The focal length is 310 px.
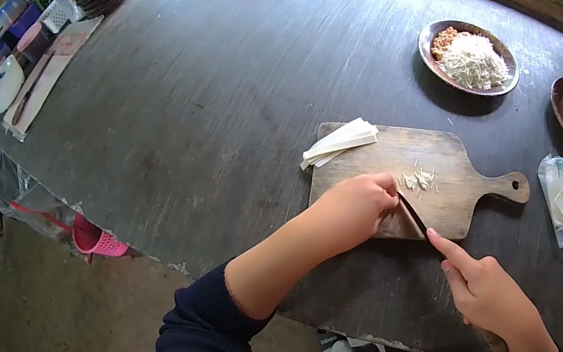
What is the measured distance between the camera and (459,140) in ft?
1.274

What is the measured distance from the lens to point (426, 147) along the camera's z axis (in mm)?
393

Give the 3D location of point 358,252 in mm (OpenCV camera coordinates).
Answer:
(96, 96, 371)

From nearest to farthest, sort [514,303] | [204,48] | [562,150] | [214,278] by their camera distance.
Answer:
[514,303]
[214,278]
[562,150]
[204,48]

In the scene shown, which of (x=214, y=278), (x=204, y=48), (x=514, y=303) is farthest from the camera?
(x=204, y=48)

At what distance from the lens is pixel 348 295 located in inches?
13.84

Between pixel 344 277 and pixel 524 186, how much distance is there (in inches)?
11.65

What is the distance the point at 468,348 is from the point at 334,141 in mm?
333

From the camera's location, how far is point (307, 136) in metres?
0.449

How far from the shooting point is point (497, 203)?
35.4 cm

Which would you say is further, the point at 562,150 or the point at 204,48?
the point at 204,48

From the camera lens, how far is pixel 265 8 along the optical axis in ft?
1.967

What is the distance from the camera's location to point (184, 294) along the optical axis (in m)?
0.328

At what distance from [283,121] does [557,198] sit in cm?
44.3

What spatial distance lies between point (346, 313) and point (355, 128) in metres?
0.247

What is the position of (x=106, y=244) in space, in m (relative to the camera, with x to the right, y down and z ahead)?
(-0.893, 0.314, 1.328)

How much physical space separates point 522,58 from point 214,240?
2.160ft

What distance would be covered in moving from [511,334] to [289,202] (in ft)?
1.042

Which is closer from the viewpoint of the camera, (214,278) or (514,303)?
(514,303)

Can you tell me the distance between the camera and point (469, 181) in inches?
14.27

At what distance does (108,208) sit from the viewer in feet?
1.543

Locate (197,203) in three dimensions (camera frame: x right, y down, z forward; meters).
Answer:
(-0.124, 0.038, 0.438)

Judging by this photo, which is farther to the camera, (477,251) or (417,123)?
(417,123)
